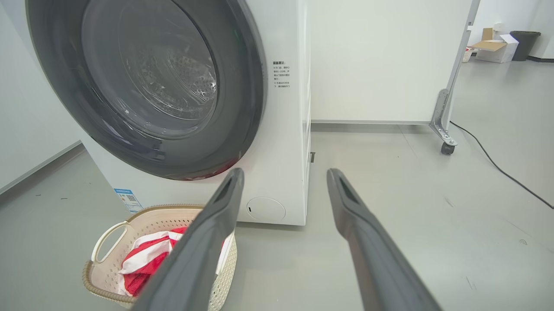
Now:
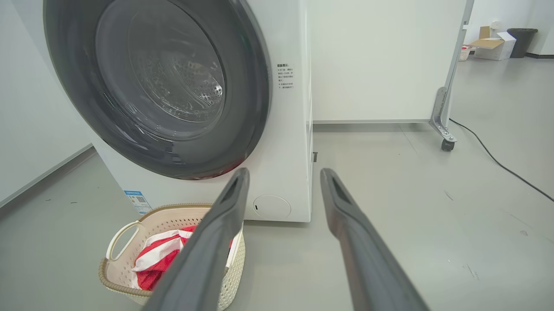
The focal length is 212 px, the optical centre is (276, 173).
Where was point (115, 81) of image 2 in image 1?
[103, 75]
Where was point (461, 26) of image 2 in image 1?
[466, 27]
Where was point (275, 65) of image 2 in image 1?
[271, 62]
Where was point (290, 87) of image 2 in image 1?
[286, 86]
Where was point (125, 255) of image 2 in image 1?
[112, 257]
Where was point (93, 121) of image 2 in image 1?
[80, 117]
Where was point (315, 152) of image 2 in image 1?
[312, 152]
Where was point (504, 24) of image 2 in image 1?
[507, 27]
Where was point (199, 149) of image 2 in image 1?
[190, 149]
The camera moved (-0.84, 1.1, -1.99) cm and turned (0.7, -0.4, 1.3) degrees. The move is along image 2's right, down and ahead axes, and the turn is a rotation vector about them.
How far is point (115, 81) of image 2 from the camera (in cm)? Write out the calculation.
Same point in image 1: (103, 75)
Lens distortion: too large to triangulate
Depth by eye ≈ 46.7 cm
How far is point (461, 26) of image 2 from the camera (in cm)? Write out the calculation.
Same point in image 1: (466, 27)
Lens distortion: too large to triangulate
Depth by eye ≈ 76.1 cm
